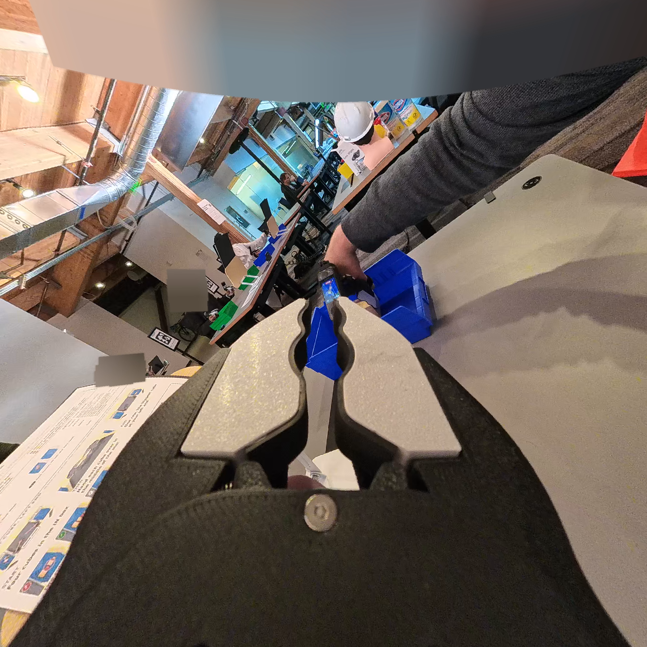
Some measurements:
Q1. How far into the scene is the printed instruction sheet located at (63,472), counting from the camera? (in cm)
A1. It's about 37 centimeters away.

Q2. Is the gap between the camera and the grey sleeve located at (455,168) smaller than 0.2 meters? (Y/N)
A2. N

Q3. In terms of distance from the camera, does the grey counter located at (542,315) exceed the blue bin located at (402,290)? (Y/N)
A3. N

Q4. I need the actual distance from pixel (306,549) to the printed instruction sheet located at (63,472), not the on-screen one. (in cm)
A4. Best guess: 50 centimeters.

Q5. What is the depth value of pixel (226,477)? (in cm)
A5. The depth is 6 centimeters.

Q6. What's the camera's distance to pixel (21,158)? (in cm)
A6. It's about 273 centimeters away.

